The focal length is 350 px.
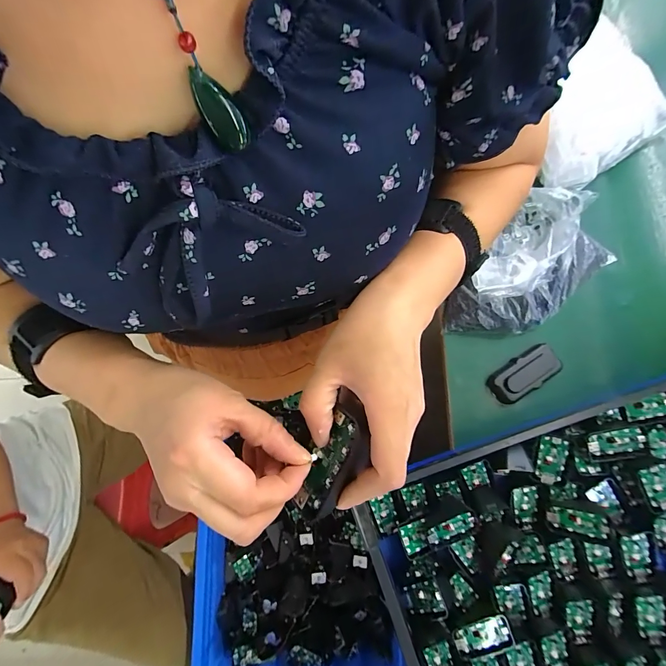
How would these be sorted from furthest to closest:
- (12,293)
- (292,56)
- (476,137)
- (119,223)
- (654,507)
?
(654,507) > (12,293) > (476,137) > (119,223) > (292,56)

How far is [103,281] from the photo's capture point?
0.18 meters

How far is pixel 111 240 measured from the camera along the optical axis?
0.17m

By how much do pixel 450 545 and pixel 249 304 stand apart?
17.01 inches

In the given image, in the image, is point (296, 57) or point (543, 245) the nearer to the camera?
point (296, 57)

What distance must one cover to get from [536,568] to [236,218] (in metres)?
0.55

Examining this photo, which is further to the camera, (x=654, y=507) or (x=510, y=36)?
(x=654, y=507)

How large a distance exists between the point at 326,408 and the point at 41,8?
0.654 ft

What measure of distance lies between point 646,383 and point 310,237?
1.821 ft

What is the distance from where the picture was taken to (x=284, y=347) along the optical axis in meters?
0.34

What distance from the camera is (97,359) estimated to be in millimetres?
222

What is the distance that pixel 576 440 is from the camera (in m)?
0.47

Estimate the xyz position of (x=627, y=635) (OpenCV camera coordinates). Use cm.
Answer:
(36.7, 37.6, 43.6)

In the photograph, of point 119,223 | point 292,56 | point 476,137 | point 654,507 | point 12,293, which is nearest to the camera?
point 292,56

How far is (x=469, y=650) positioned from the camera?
17.10 inches

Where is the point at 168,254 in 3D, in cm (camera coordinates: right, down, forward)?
(-8.1, -3.8, 17.2)

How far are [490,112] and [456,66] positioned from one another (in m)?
0.03

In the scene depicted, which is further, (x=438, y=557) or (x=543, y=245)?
(x=543, y=245)

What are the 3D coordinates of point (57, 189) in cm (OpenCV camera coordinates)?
(-12.1, -6.3, 15.4)

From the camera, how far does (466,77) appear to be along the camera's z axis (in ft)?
0.57

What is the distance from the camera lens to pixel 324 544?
70.7 centimetres

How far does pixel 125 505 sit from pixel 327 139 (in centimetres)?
90.3

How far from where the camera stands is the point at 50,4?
0.376ft
